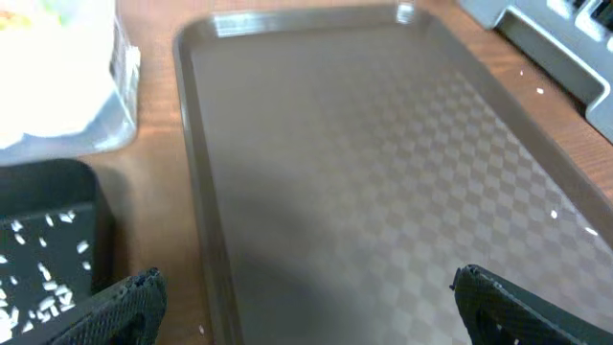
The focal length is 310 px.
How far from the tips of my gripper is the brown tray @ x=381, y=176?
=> about 16.4 cm
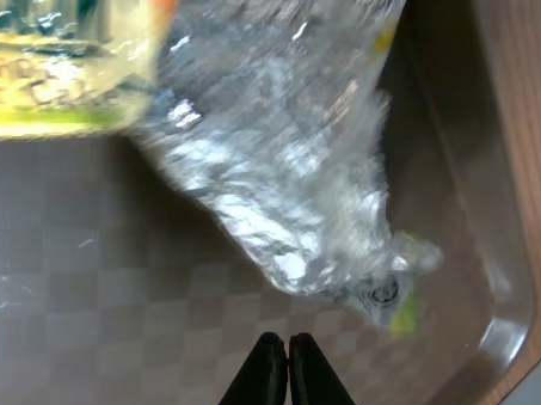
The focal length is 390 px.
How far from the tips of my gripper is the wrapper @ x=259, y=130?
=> about 5.4 cm
